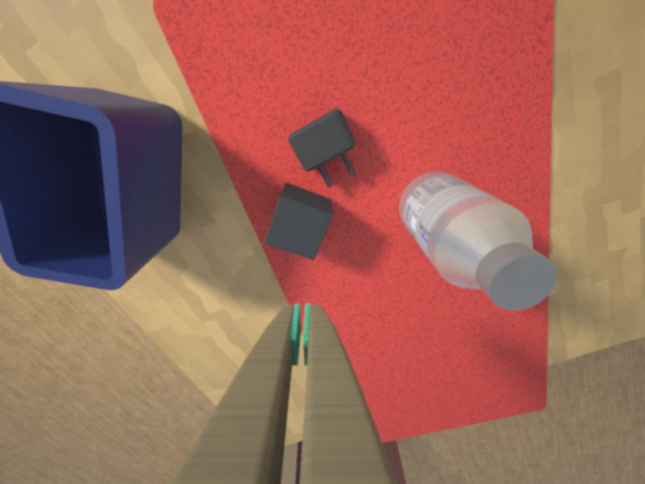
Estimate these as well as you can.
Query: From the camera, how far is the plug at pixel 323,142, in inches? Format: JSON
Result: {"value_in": 7.6}
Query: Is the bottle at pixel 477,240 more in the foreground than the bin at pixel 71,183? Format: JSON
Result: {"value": true}
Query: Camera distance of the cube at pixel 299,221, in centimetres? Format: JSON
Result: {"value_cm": 20.2}
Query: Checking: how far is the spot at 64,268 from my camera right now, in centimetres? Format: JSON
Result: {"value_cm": 17.9}
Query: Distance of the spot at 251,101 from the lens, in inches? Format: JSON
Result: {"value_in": 8.0}
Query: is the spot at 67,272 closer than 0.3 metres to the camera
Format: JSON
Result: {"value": true}
